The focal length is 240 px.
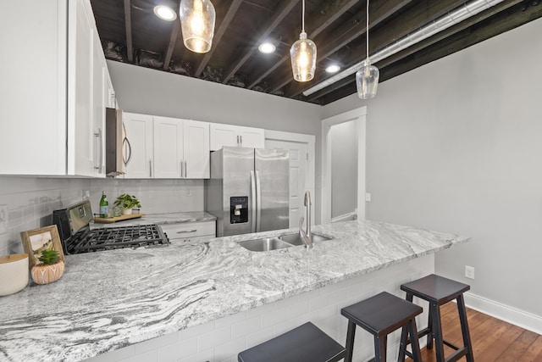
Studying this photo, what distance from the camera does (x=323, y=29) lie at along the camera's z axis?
7.88 ft

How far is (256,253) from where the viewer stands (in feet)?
4.54

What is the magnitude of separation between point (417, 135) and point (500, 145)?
0.83 metres

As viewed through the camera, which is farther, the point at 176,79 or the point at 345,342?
the point at 176,79

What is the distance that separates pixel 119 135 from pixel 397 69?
3.45 meters

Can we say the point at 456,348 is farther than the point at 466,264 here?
No

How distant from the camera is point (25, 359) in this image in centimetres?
60

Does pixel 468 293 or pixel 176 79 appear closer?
pixel 468 293

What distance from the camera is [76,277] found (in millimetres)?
1060

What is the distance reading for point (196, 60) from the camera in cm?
339

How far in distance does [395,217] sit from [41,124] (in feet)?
11.8

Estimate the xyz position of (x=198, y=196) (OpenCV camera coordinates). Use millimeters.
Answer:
(-1076, 226, 3637)

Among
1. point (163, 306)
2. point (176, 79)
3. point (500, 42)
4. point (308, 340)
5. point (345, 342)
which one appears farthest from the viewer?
point (176, 79)

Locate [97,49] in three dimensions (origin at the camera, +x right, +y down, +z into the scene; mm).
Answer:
(-1128, -855, 1594)

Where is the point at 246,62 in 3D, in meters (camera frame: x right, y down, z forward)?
(-0.34, -1.66, 3.43)

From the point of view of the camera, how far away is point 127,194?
10.3 feet

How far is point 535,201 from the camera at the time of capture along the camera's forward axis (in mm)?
2209

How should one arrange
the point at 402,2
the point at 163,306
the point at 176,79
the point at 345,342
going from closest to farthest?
the point at 163,306 → the point at 345,342 → the point at 402,2 → the point at 176,79

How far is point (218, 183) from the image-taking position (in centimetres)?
310

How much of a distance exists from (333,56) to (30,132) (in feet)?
10.3

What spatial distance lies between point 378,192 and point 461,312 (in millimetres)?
2016

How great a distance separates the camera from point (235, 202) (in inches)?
119

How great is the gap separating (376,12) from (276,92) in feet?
7.33
